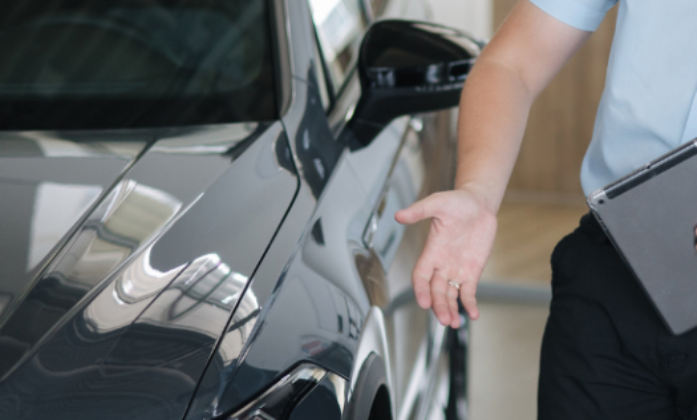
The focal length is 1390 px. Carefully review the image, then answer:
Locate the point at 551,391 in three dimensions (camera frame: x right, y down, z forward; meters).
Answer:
(0.25, 0.22, 1.71)

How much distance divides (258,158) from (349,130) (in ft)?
0.97

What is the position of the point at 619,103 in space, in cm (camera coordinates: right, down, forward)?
(33, -13, 167)

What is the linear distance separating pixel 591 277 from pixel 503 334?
3.03m

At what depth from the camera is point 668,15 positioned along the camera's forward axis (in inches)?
63.9

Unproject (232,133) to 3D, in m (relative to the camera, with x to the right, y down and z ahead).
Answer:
(-0.16, -0.11, 1.97)

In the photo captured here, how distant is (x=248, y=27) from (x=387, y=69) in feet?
0.76

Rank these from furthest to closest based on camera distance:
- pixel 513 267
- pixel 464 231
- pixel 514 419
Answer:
pixel 513 267 > pixel 514 419 > pixel 464 231

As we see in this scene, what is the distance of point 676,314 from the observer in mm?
1579

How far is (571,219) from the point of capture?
6.01m

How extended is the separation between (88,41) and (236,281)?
29.3 inches

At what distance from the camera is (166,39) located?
2.20m

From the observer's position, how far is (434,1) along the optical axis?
539 centimetres

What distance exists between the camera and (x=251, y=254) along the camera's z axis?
1651 millimetres

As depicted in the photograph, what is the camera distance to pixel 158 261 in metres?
1.60

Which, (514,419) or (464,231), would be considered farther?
(514,419)

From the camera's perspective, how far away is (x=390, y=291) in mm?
2043

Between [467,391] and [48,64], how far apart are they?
1.70 metres

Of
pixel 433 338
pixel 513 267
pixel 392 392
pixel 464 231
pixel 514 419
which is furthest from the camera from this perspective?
pixel 513 267

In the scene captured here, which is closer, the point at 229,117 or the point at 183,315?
the point at 183,315

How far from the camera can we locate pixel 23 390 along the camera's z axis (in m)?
1.38

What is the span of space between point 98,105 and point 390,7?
1.08 m
